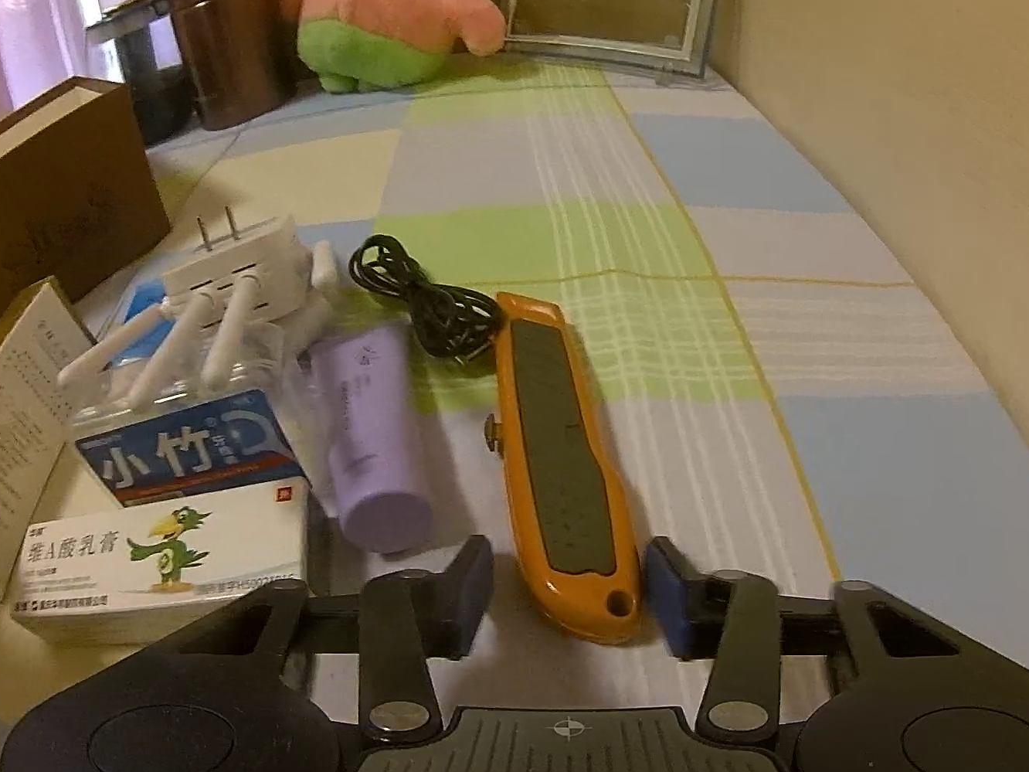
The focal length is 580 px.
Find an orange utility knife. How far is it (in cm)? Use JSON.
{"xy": [562, 472], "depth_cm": 17.2}
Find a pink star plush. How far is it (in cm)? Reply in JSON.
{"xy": [392, 8], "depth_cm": 38.5}
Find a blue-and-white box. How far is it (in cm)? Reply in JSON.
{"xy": [191, 449], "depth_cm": 15.2}
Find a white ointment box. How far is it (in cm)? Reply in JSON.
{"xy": [161, 565], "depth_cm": 13.8}
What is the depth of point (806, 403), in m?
0.21
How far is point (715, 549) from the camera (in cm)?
17.4
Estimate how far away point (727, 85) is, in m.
0.46
